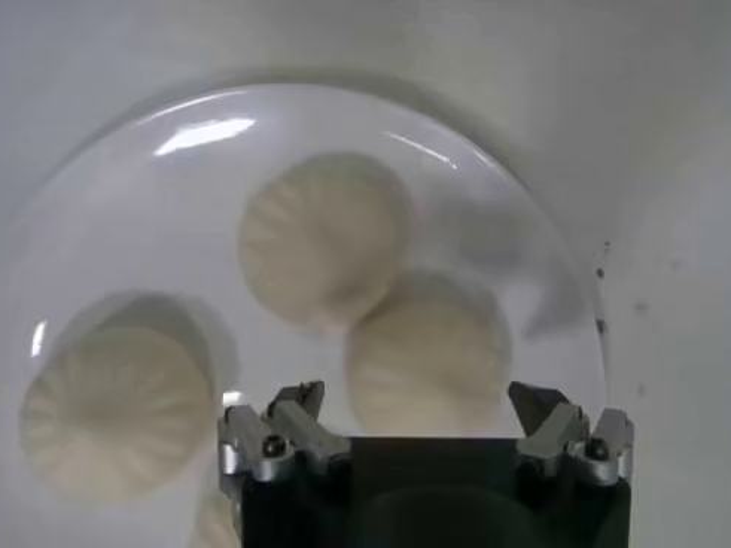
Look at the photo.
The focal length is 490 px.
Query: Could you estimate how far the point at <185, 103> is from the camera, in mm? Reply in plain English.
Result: About 239 millimeters from the camera.
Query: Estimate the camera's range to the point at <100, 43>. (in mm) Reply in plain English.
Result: The depth is 257 millimeters.
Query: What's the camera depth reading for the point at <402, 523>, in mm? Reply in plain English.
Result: Around 120 millimeters.
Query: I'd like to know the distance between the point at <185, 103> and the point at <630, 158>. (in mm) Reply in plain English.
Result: Just about 234 millimeters.
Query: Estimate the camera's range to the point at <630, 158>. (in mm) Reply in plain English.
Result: It's about 260 millimeters away.
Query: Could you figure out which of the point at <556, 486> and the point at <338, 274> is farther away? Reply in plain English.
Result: It would be the point at <338, 274>.
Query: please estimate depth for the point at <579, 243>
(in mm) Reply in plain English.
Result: It's roughly 256 millimeters from the lens.
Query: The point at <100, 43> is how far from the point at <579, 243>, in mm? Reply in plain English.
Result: Approximately 270 millimeters.
